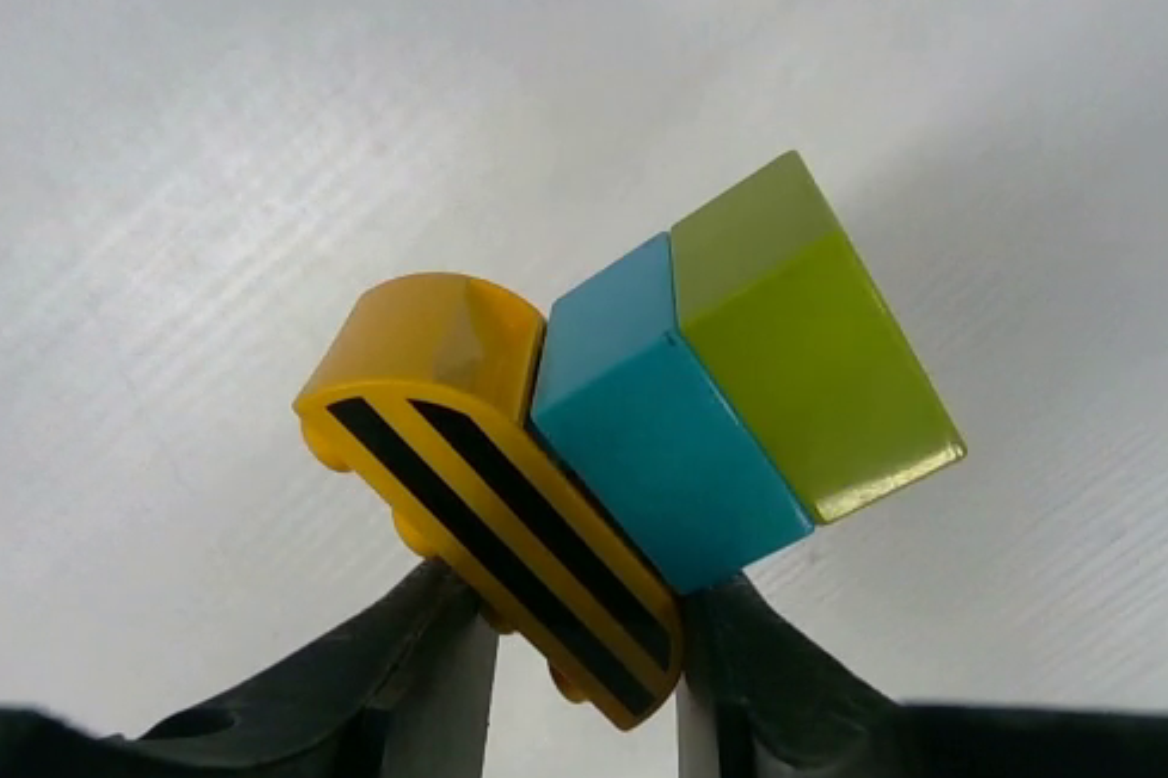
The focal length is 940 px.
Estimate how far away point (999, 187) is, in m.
0.214
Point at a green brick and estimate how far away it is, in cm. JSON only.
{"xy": [784, 318], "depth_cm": 9.4}
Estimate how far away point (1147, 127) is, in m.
0.212
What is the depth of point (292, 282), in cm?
21.6
